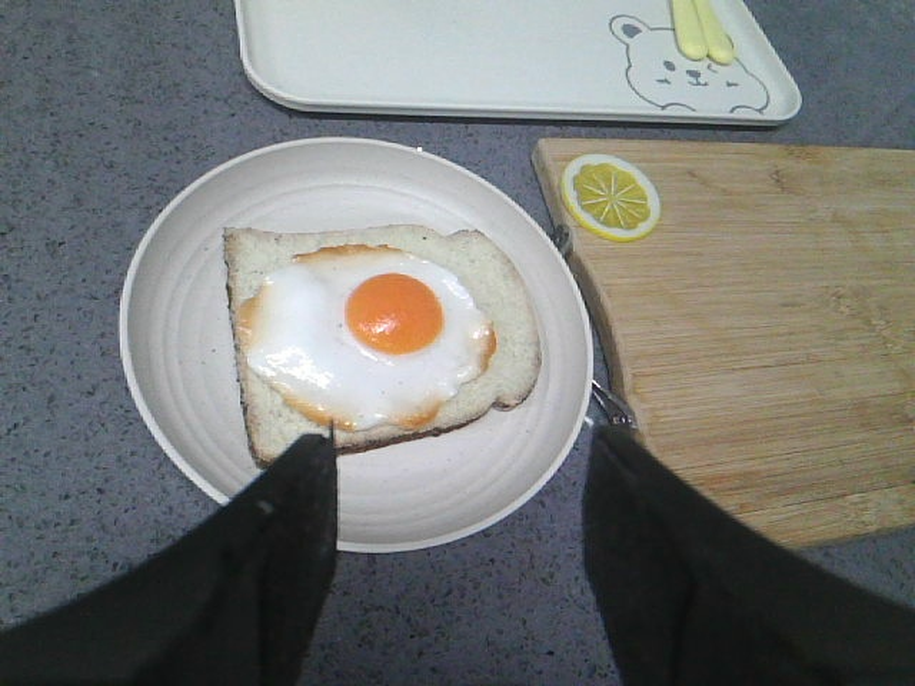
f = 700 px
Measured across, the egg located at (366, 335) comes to 88 mm.
